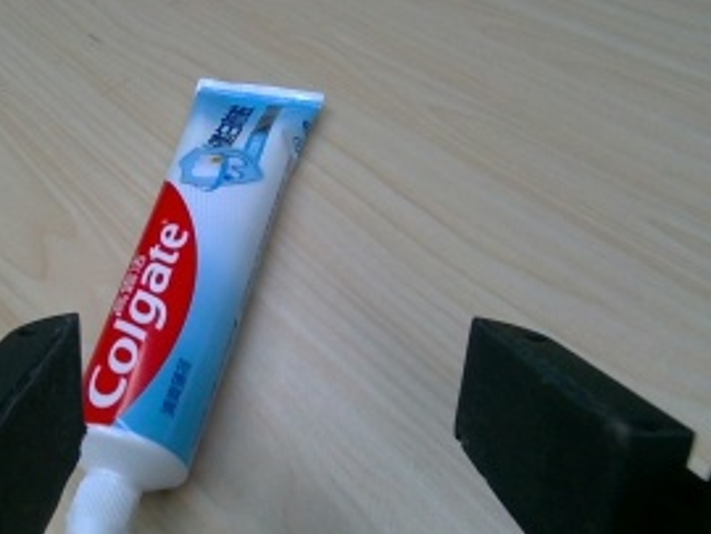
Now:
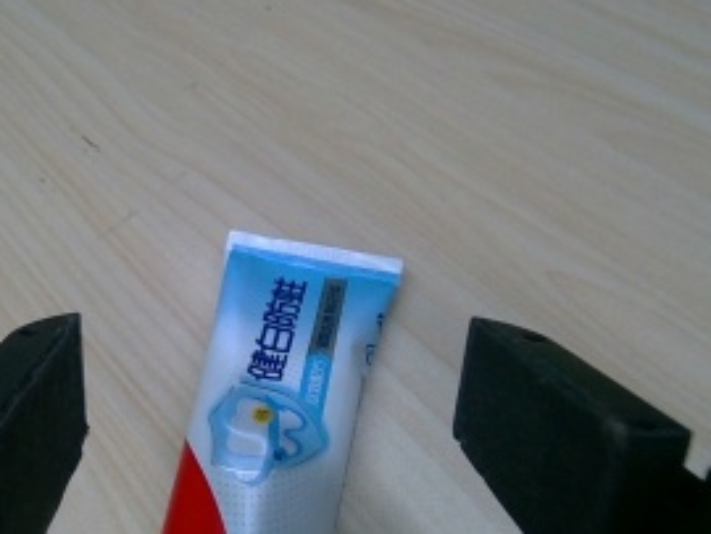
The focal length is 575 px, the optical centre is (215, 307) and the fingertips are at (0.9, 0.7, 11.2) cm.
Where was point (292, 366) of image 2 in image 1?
[239, 140]
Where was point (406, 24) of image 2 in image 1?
out of view
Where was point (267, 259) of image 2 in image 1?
[225, 94]
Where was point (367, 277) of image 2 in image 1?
[297, 104]
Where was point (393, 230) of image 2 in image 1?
[321, 85]
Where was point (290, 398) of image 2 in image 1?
[237, 152]
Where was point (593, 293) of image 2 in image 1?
[463, 118]
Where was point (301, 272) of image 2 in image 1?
[250, 101]
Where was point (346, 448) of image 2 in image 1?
[277, 189]
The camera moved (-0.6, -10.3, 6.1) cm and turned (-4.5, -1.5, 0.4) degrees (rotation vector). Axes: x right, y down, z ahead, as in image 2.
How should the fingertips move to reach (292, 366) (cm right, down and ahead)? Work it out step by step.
Same point in image 1: (239, 140)
Lens distortion: small
Without the rotation = (239, 140) rotated by (4.5, 1.5, -0.4) degrees = (254, 89)
Parallax in y = 89 - 366 = -277 px
Pixels from centre = 89 - 307 = -218 px
Depth = (focal length * move down - pixels from centre * move ahead) / parallax = (575 * (-10.3) - (-218) * 6.1) / (-277) = (-5922.5 - (-1329.8)) / (-277) = -4592.7 / (-277) = 16.6 cm
Right of the camera = (x - centre x) * depth / focal length = (292 - 215) * 16.6 / 575 = 2.2 cm
Down from the camera = (y - centre y) * depth / focal length = (366 - 307) * 16.6 / 575 = 1.7 cm
Offset = (right, down, depth) - fingertips = (2.2, 1.7, 16.6) - (0.9, 0.7, 11.2) = (1.3, 1.0, 5.4) cm
Between the fingers? no
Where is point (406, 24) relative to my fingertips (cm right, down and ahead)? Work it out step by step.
Same point in image 1: out of view, so can't triangulate
Estimated depth: about 26.0 cm
Right of the camera: about 8.8 cm
Down from the camera: about -12.9 cm
Offset = (right, down, depth) - fingertips = (8.8, -12.9, 26.0) - (0.9, 0.7, 11.2) = (7.9, -13.6, 14.8) cm
Between the fingers? no
